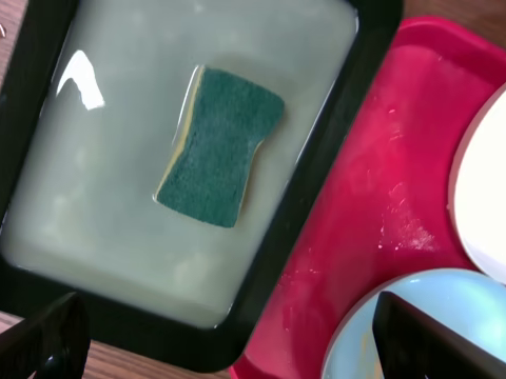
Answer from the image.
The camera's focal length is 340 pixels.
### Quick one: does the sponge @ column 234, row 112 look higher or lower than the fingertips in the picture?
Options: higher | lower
higher

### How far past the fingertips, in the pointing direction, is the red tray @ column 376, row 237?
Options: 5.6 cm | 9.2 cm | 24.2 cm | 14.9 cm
14.9 cm

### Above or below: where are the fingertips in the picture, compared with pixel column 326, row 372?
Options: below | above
above

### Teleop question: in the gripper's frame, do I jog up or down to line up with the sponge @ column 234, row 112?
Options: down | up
up

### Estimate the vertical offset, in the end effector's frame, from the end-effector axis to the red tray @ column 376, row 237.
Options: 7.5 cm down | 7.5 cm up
7.5 cm down

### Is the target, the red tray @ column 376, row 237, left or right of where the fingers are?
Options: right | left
right

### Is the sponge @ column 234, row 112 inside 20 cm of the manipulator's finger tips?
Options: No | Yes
Yes

